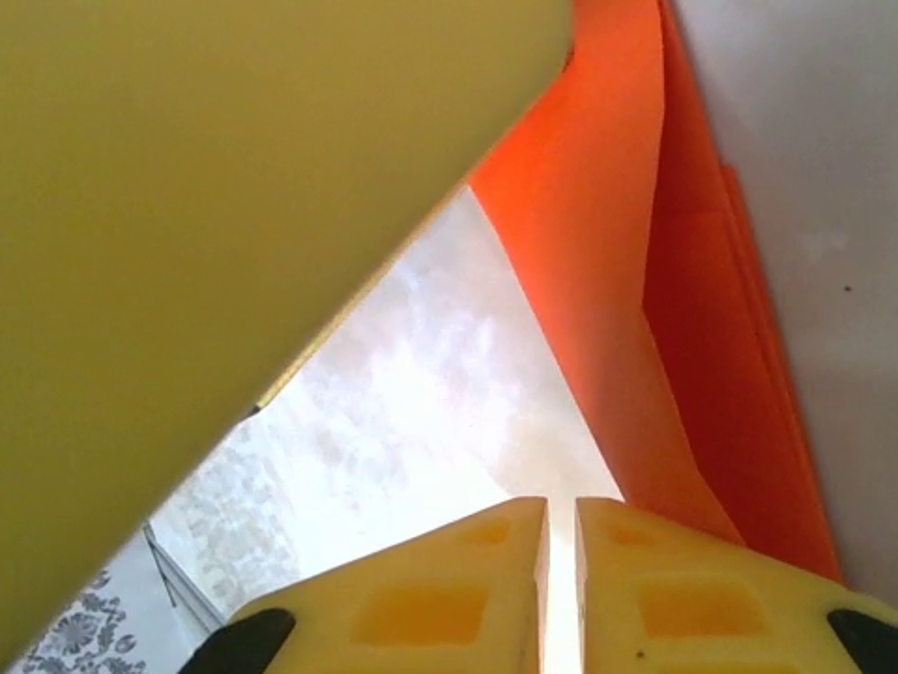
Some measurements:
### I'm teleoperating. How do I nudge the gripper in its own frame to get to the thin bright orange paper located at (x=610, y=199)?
0.005 meters right, 0.040 meters up, 0.013 meters forward.

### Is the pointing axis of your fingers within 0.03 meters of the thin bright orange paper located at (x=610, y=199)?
Nope.

